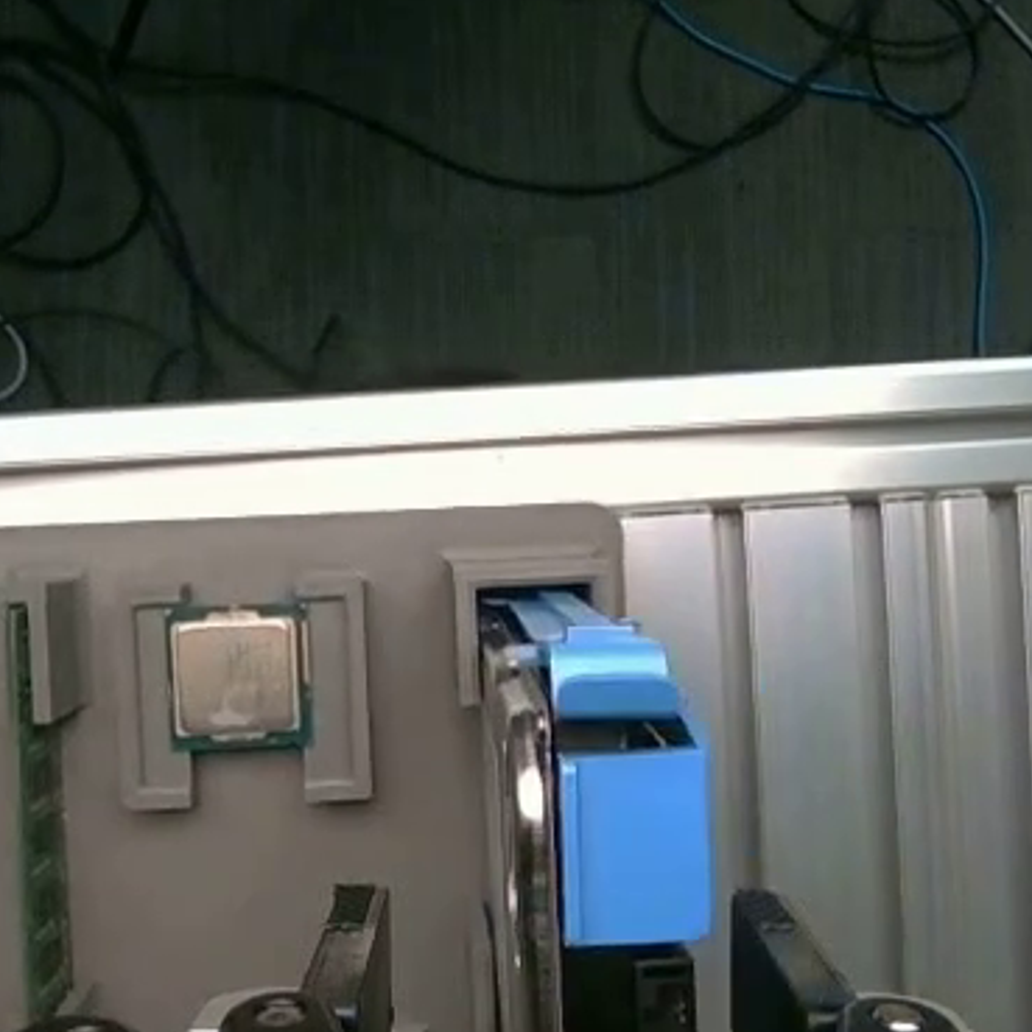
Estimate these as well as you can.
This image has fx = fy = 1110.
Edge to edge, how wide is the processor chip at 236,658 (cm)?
3.5 cm

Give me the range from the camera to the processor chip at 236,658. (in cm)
28.7 cm

